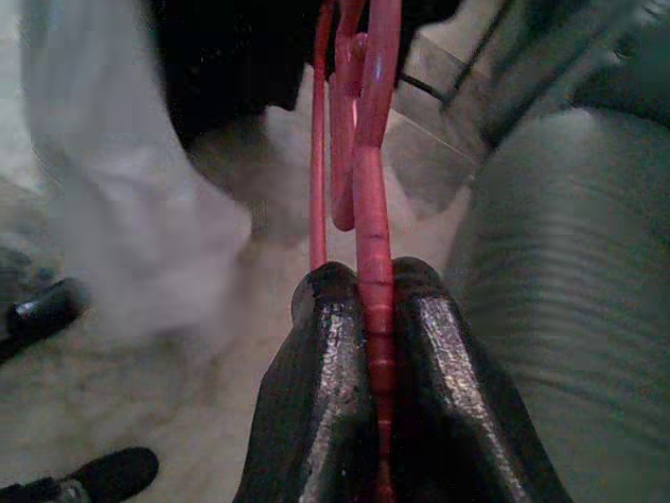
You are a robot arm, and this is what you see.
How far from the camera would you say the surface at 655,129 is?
50.1 cm
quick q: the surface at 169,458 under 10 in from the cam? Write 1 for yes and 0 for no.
0
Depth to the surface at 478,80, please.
102.2 cm
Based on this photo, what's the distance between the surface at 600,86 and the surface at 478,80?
53.2 cm
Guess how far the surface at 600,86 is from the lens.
53.2 cm
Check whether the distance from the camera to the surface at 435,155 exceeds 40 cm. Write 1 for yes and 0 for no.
1
